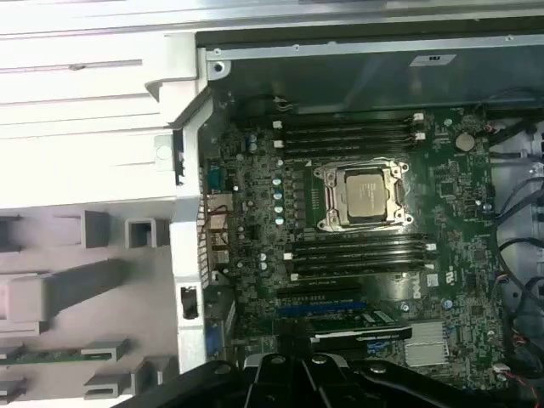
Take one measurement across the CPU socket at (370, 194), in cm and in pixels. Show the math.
True size ≈ 8.4 cm
Endpoints: (325, 198), (403, 192)
Size in pixels = √((403 − 325)² + (198 − 192)²) = 78 px
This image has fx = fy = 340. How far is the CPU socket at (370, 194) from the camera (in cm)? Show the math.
Depth = focal length × true size ÷ size in pixels = 340 × 8.4 ÷ 78 = 36.6 cm
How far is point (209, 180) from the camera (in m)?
0.346
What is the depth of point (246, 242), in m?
0.355
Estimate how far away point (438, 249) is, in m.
0.360
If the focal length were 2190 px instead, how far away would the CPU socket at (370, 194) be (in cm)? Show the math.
Depth = focal length × true size ÷ size in pixels = 2190 × 8.4 ÷ 78 = 235.8 cm
